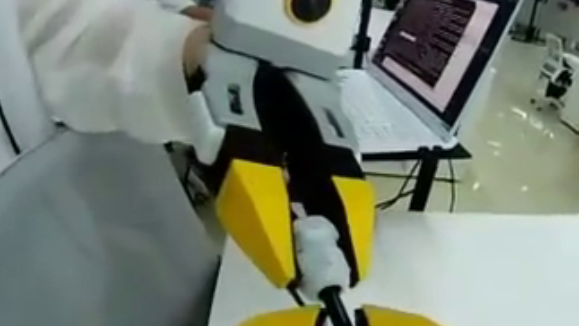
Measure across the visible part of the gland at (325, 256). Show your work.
Physical size ~ 1.7 cm
Edges: (296, 260), (342, 254)
Size in the image = sqrt((342 - 296)**2 + (260 - 254)**2) = 46 px
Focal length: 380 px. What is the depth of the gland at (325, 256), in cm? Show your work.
Distance from the camera = focal length * physical size / size in the image = 380 * 1.7 / 46 = 14.0 cm
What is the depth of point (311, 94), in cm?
20.6
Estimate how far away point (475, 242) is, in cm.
57.9
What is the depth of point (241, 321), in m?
0.38
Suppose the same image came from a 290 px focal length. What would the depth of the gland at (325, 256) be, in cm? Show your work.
Distance from the camera = focal length * physical size / size in the image = 290 * 1.7 / 46 = 10.7 cm
